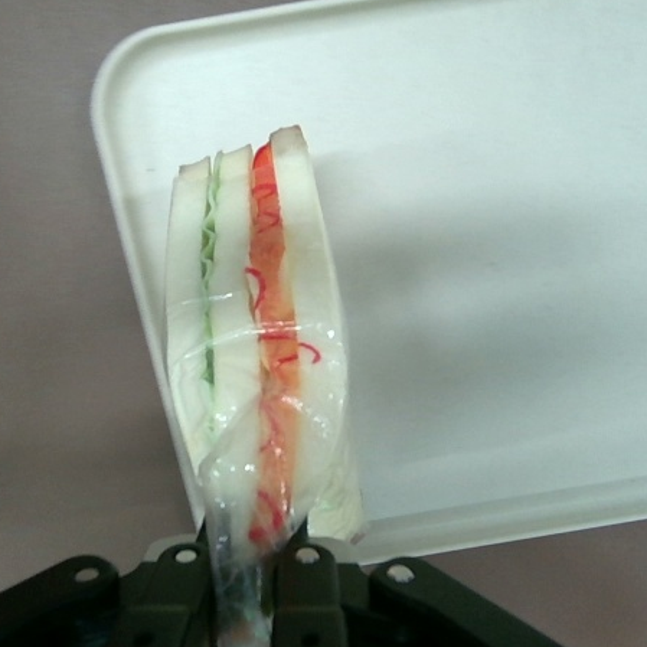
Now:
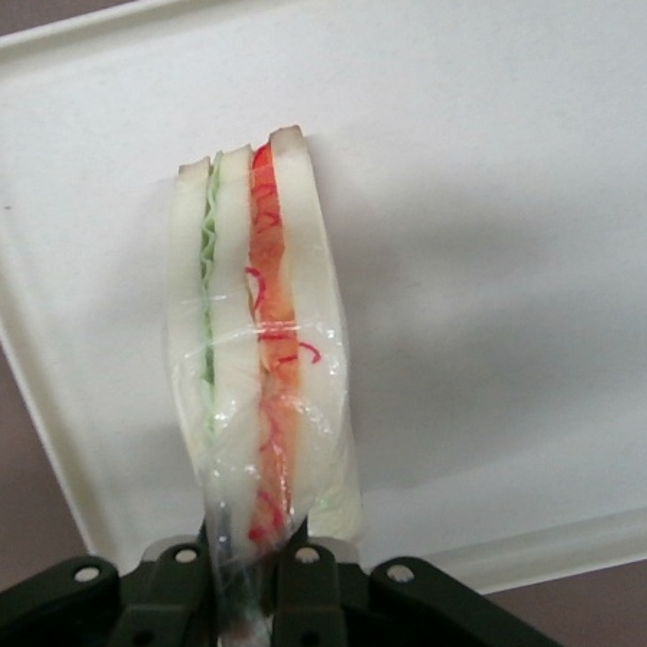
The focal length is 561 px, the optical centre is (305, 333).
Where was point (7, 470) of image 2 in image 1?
[117, 405]
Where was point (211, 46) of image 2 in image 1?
[345, 45]
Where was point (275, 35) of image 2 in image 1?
[401, 40]
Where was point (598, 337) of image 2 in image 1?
[640, 320]
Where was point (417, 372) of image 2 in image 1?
[485, 340]
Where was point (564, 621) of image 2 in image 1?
[585, 570]
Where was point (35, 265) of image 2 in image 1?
[168, 223]
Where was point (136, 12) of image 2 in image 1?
[290, 11]
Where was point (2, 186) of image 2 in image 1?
[149, 151]
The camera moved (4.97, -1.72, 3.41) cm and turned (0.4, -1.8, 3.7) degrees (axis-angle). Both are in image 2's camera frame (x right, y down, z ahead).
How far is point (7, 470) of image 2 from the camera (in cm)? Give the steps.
In image 1: (117, 405)
Lens distortion: small
Without the rotation = (117, 405) rotated by (-0.4, 1.8, -3.7) degrees = (141, 420)
Parallax in x = 141 - 7 = 134 px
Pixels from centre = 141 - 305 = -164 px
Depth = (focal length · move right - pixels from centre · move ahead) / parallax = (561 · 4.97 - (-164) · 3.41) / 134 = (2788.17 - (-559.24)) / 134 = 3347.41 / 134 = 25.0 cm
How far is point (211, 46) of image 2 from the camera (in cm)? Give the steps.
In image 1: (345, 45)
Lens distortion: small
Without the rotation = (345, 45) rotated by (-0.4, 1.8, -3.7) degrees = (344, 47)
Parallax in x = 344 - 211 = 133 px
Pixels from centre = 344 - 305 = 39 px
Depth = (focal length · move right - pixels from centre · move ahead) / parallax = (561 · 4.97 - 39 · 3.41) / 133 = (2788.17 - 132.99) / 133 = 2655.18 / 133 = 20.0 cm
